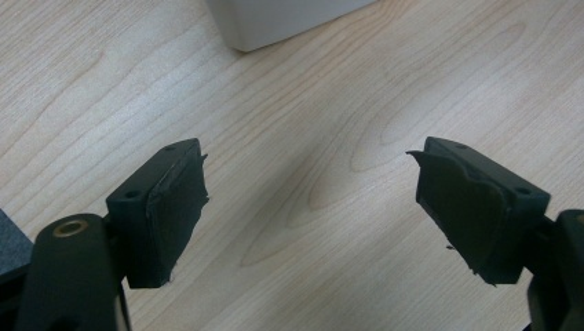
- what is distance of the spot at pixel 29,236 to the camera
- 15.3 centimeters
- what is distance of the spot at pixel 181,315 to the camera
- 15.7 centimeters
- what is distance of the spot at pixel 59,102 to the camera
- 15.5 centimeters
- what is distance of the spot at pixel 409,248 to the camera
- 16.4 centimeters
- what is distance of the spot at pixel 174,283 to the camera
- 15.7 centimeters
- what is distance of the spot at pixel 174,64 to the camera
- 15.8 centimeters
